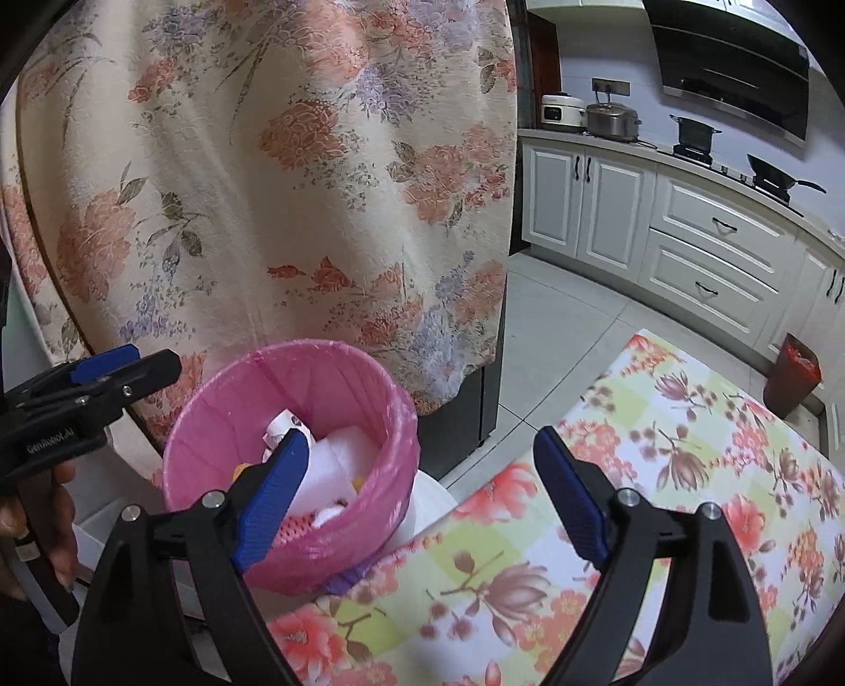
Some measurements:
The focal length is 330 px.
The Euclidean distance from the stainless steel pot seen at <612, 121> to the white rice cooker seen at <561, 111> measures 30 cm.
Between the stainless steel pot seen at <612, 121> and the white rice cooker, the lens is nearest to the stainless steel pot.
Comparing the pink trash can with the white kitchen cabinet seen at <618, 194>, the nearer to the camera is the pink trash can.
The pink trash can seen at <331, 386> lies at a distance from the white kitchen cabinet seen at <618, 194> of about 157 cm.
